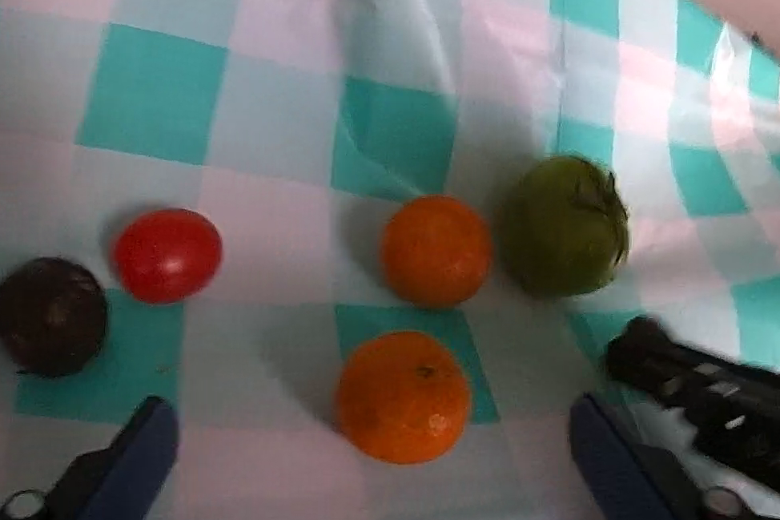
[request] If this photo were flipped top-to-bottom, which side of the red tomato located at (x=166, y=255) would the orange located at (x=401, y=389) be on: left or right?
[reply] Right
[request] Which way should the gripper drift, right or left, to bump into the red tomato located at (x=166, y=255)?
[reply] Left
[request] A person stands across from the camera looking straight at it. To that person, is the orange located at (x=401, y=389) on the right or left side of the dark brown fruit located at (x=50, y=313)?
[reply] Left
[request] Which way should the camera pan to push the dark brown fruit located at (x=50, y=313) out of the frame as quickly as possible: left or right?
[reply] Right
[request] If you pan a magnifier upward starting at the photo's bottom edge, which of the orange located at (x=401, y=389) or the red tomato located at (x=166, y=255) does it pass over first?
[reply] The orange
